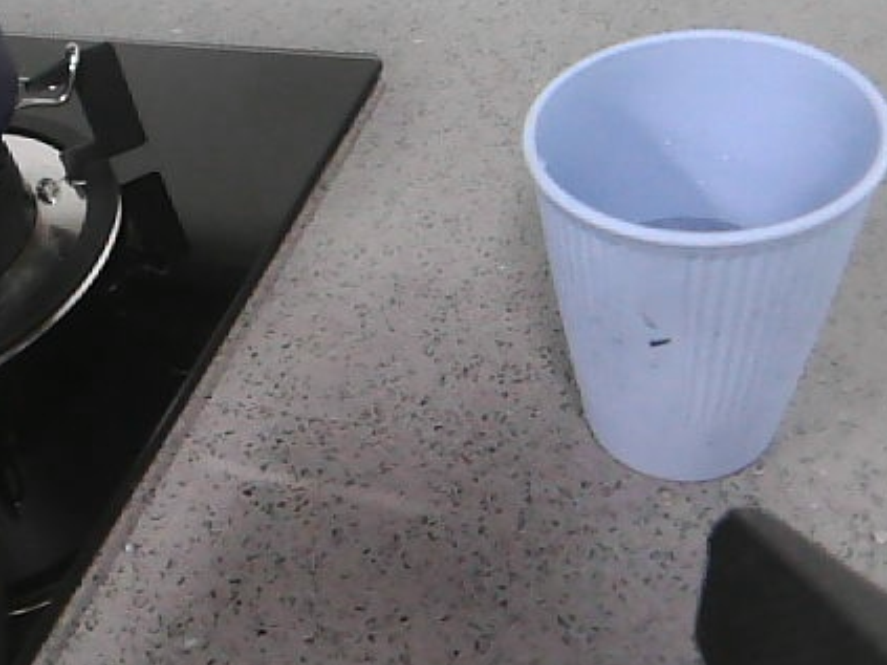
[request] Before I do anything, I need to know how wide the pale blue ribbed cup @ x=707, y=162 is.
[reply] Around 7.7 centimeters
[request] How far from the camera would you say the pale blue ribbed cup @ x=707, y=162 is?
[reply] Around 28.8 centimeters
